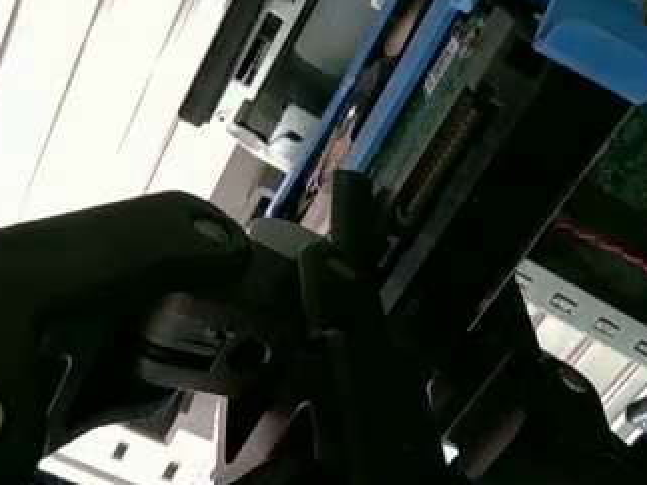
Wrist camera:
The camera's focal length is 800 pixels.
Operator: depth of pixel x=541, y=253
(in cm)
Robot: 31.6 cm.
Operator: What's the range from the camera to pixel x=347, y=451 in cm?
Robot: 8.0 cm.
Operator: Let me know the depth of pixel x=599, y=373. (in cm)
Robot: 52.8 cm.
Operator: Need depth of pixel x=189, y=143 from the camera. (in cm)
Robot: 47.5 cm.
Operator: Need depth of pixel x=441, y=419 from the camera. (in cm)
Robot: 13.3 cm.
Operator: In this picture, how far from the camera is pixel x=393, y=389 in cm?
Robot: 9.3 cm.
